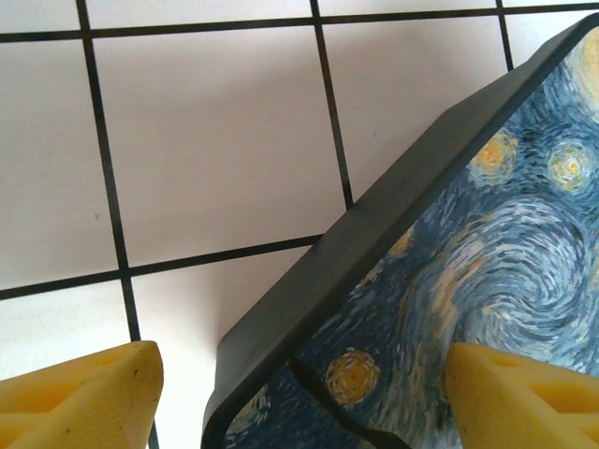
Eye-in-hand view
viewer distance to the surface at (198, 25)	15.9 cm
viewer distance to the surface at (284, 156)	16.3 cm
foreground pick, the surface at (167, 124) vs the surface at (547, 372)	the surface at (547, 372)
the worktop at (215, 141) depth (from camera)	15.8 cm
